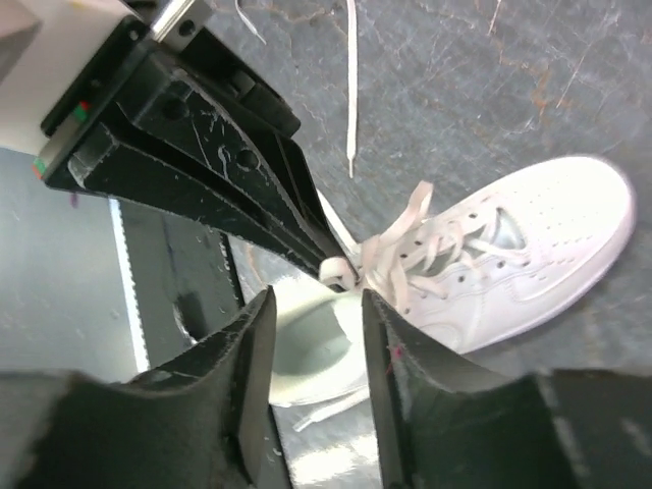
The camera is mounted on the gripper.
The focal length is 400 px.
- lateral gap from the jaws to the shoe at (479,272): Right: 92 mm
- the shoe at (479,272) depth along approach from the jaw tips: 56 mm
